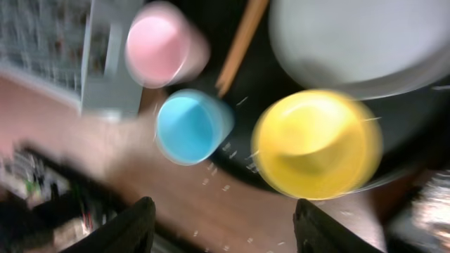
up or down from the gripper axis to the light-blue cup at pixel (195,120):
down
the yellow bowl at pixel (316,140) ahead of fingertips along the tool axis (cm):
19
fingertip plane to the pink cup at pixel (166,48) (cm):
24
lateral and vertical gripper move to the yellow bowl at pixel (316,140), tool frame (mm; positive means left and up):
[-118, -66]
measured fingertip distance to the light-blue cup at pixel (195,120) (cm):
21
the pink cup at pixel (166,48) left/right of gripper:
left
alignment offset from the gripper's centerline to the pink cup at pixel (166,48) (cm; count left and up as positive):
[8, 4]
